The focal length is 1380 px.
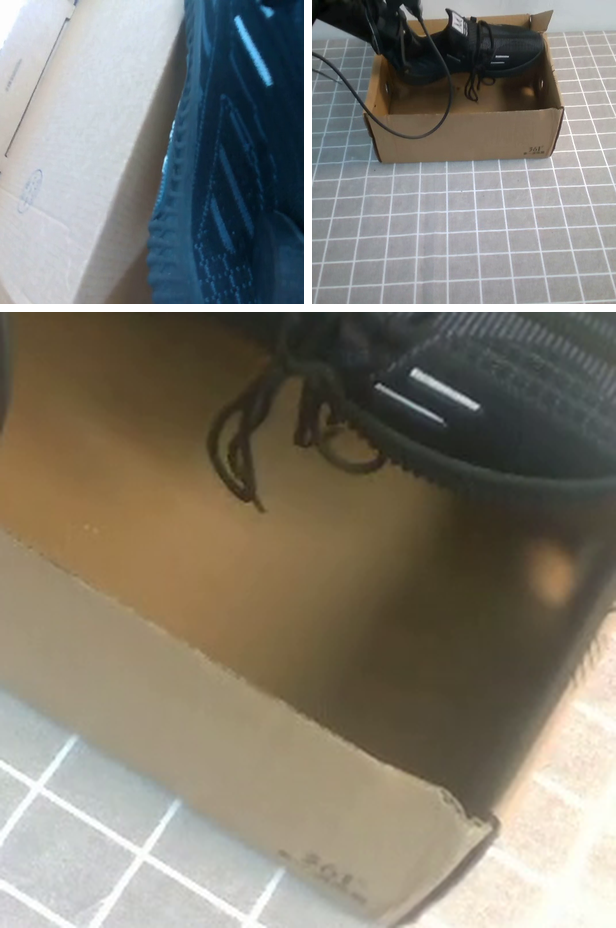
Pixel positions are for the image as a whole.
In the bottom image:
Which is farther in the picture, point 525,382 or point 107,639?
point 525,382

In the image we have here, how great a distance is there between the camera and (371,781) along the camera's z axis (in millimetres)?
409

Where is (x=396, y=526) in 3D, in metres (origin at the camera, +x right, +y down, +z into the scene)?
(0.038, -0.040, 0.610)

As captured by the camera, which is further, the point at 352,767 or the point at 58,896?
the point at 58,896

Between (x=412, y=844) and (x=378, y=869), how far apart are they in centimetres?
3.3

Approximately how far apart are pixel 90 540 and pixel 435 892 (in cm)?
22.4

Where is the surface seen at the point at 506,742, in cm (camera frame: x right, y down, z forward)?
(7.7, 4.8, 54.1)

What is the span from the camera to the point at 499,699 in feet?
1.90

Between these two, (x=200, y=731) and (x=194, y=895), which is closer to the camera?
(x=200, y=731)

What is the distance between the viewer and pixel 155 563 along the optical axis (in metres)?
0.58

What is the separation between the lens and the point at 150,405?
615 mm

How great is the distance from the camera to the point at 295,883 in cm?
52.7

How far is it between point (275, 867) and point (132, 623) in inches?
5.61

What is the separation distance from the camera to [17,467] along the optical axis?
1.930ft

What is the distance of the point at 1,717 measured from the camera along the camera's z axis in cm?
53.5

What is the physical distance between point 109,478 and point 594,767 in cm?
23.7

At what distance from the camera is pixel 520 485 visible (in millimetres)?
518
